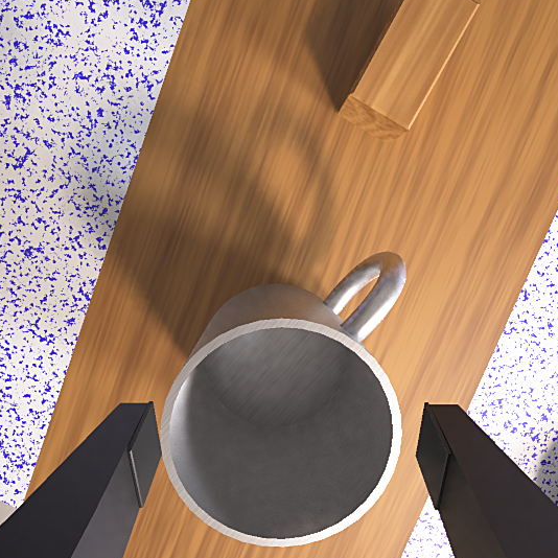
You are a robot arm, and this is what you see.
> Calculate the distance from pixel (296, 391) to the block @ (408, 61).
6.7 in
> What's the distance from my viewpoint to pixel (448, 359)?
9.1 in
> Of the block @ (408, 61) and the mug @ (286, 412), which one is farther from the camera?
the mug
